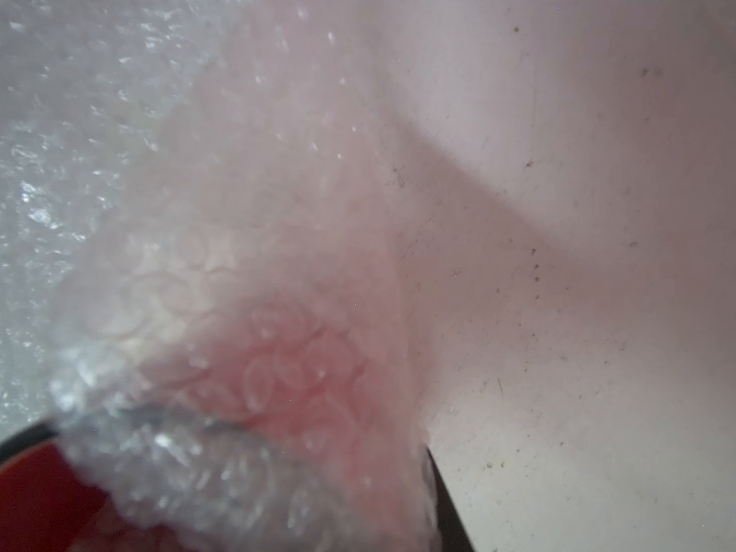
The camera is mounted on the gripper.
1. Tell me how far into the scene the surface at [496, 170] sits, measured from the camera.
131 millimeters
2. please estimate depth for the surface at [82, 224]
134 millimeters
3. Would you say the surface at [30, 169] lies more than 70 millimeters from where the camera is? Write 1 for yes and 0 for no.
1
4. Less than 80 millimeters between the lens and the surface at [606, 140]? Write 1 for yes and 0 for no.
0
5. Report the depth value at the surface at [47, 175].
133 millimeters
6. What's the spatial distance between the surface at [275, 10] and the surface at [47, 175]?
101 millimeters
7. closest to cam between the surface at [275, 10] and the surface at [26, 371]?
the surface at [275, 10]
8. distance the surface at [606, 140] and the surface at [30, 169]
221 millimeters
